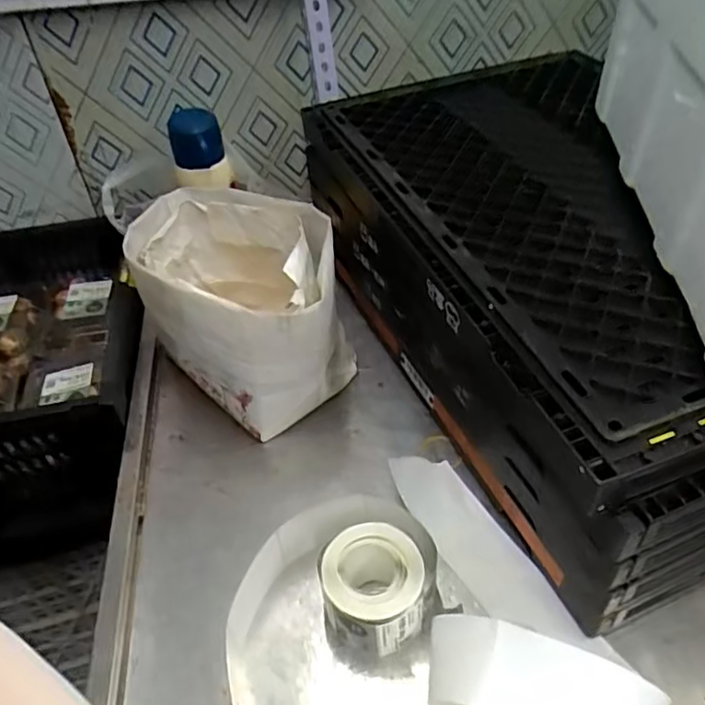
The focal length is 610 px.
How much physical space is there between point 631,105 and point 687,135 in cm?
14.7

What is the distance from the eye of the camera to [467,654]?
42.6 centimetres

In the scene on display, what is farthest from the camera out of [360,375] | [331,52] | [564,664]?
[331,52]

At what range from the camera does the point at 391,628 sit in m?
0.460

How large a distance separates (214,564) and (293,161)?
0.664m

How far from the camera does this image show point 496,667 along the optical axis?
414mm

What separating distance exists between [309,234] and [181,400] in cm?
24.4

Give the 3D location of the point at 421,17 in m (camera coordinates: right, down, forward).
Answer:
(0.101, -0.494, 0.905)

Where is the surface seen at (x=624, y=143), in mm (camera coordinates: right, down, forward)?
(256, -197, 578)

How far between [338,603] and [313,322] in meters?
0.237

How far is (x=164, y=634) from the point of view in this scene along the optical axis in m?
0.511

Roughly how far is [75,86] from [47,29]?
0.235ft

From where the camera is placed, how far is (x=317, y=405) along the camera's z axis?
65.5 centimetres

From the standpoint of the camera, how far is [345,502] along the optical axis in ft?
1.724

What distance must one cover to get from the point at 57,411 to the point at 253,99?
0.555m

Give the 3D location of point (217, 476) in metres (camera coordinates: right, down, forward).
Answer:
(-0.139, 0.127, 0.631)

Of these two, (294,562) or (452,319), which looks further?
(294,562)

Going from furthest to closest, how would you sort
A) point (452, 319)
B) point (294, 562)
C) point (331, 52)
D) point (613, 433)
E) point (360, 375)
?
point (331, 52) → point (360, 375) → point (294, 562) → point (452, 319) → point (613, 433)

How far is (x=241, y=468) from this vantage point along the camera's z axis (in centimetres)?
63.5

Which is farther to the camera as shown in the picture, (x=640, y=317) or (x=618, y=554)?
(x=640, y=317)

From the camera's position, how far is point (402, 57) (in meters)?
0.932

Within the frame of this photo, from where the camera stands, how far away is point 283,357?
1.896 feet

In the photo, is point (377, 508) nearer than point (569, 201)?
Yes
